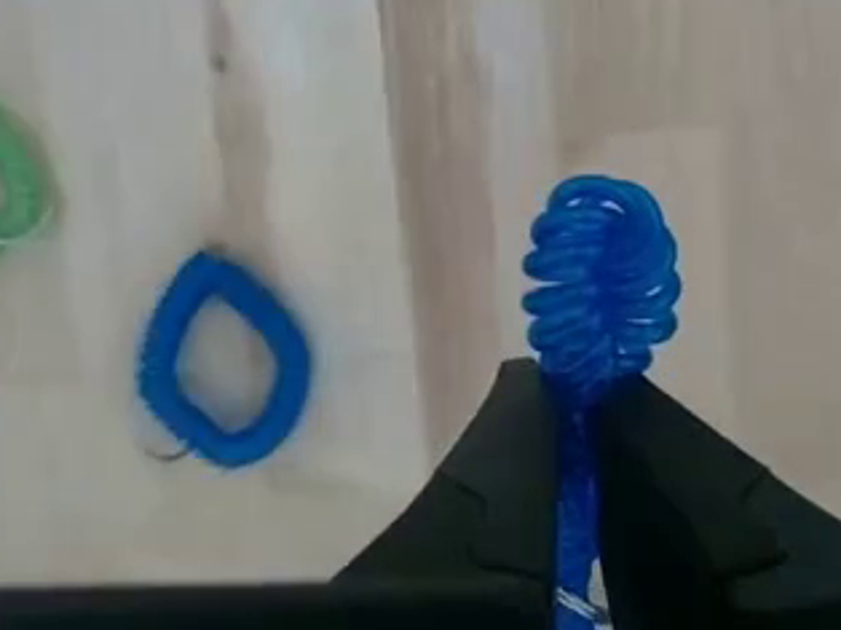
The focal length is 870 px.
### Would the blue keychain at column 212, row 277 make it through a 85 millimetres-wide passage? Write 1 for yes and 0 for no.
1

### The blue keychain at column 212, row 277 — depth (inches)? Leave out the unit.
9.4

